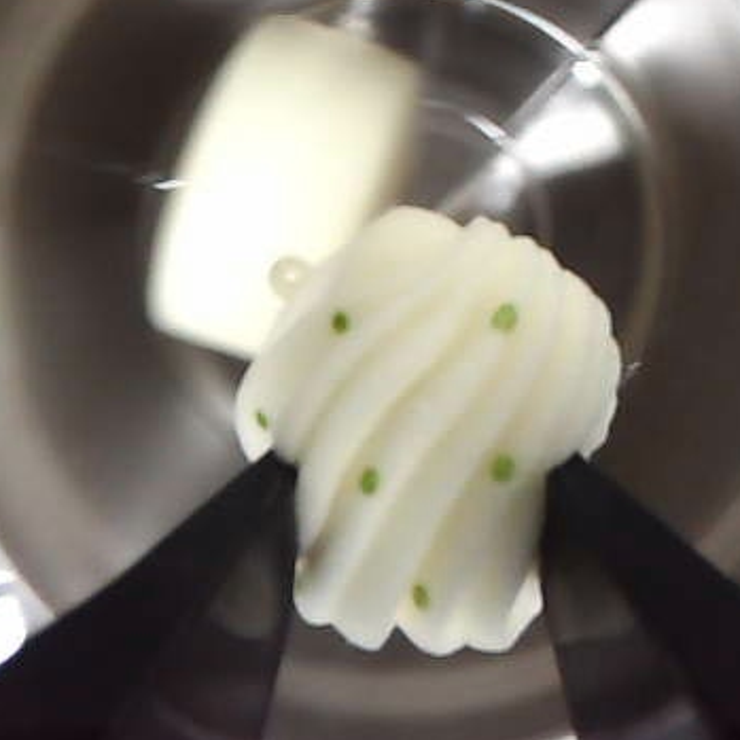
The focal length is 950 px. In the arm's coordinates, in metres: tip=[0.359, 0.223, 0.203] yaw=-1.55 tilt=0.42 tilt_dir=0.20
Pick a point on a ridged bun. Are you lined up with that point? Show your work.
Ridged bun: at (429, 459)
Going straight down, the gripper lands at: (421, 470)
Offset right in the picture ≈ 0.002 m
Offset up in the picture ≈ 0.005 m
Picture right, in the arm's axes = (cos(yaw), sin(yaw)) = (cos(-1.55), sin(-1.55)) = (0.021, -1.000)
Picture up, in the arm's axes = (-sin(yaw), cos(yaw)) = (1.000, 0.021)
Move = offset right × picture right + offset up × picture up = 0.002 × (0.021, -1.000) + 0.005 × (1.000, 0.021) = (0.005, -0.002) m
New position = tip + move = (0.359, 0.223) + (0.005, -0.002) = (0.364, 0.221) m
Distance to move = √(0.005² + (-0.002)²) = 0.005 m
Lined up (within 0.02 m)? 0.005 < 0.02, so yes
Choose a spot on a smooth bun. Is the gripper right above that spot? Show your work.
Smooth bun: at (280, 181)
Going straight down, the gripper lands at: (421, 470)
Offset right in the picture ≈ -0.026 m
Offset up in the picture ≈ 0.041 m
Picture right, in the arm's axes = (cos(yaw), sin(yaw)) = (cos(-1.55), sin(-1.55)) = (0.021, -1.000)
Picture up, in the arm's axes = (-sin(yaw), cos(yaw)) = (1.000, 0.021)
Move = offset right × picture right + offset up × picture up = -0.026 × (0.021, -1.000) + 0.041 × (1.000, 0.021) = (0.040, 0.027) m
New position = tip + move = (0.359, 0.223) + (0.040, 0.027) = (0.399, 0.250) m
Distance to move = √(0.040² + 0.027²) = 0.048 m
Lined up (within 0.02 m)? 0.048 ≥ 0.02, so no
